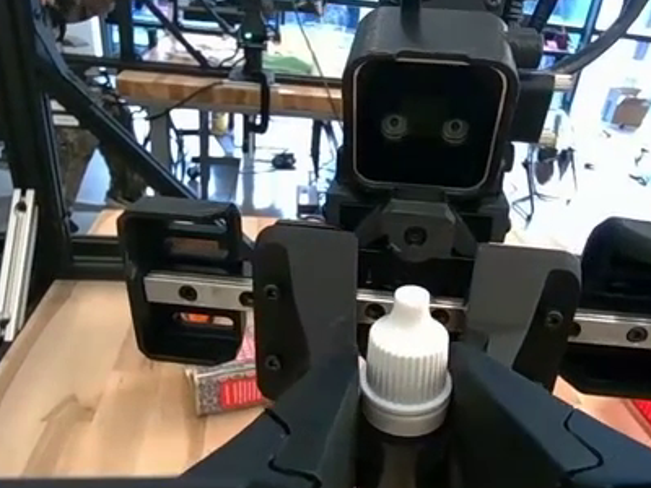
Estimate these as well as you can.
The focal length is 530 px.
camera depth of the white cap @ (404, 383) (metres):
0.09
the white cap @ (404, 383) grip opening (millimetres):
14
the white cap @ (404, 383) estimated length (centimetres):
3
